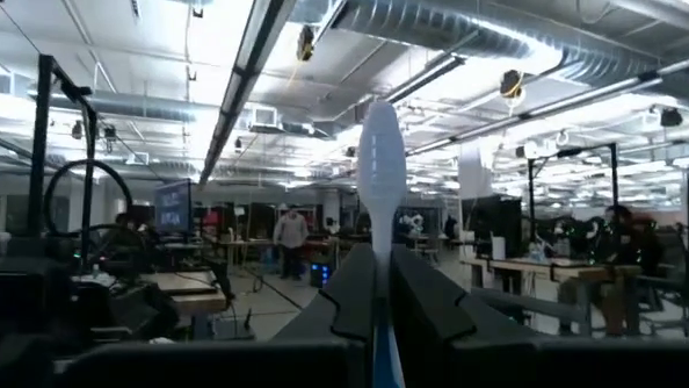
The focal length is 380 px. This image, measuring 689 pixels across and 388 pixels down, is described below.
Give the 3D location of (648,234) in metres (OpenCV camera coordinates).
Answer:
(2.598, 0.342, 3.142)

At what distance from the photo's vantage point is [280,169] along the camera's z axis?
6109mm

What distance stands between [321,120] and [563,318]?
418.0 centimetres

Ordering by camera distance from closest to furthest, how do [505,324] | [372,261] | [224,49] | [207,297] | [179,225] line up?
[505,324], [372,261], [207,297], [179,225], [224,49]

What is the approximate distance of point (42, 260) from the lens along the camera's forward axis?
35.8cm

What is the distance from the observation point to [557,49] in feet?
10.424

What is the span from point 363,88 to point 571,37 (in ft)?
8.165

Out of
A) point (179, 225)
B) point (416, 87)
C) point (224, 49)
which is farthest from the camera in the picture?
point (416, 87)

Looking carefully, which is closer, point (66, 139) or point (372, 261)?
point (372, 261)

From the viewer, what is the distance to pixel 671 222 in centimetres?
458.1

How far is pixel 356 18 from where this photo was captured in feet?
8.889

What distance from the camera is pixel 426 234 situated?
5904 millimetres

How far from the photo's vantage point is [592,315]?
9.050 ft

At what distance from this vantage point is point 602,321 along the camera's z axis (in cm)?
303.6

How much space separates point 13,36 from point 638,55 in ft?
19.501

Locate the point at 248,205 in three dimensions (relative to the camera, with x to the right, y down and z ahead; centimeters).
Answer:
(-152.8, 17.7, 603.2)

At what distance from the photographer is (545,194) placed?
14.180 ft

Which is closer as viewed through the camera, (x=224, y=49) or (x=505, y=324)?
(x=505, y=324)

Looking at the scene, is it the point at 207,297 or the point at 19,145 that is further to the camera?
the point at 19,145

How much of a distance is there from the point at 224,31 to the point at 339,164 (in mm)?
3039

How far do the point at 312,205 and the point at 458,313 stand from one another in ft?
20.147

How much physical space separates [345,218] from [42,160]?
4776mm

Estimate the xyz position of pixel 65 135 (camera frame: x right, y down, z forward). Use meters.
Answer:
(-3.681, -0.772, 4.961)
